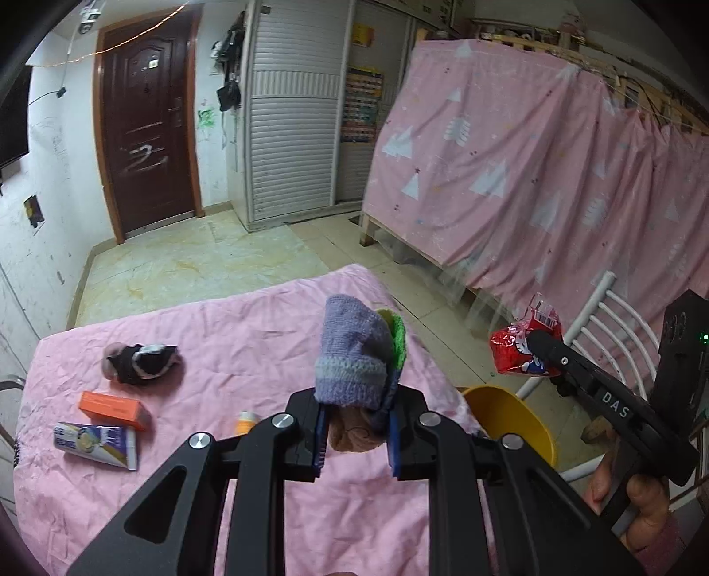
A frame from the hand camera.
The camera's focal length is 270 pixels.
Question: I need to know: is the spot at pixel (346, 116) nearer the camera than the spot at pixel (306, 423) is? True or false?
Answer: False.

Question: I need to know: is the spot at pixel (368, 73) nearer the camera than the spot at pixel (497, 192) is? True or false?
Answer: False.

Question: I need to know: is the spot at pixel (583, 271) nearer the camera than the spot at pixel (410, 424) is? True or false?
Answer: False.

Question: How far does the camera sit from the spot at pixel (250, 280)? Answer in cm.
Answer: About 153.5cm.

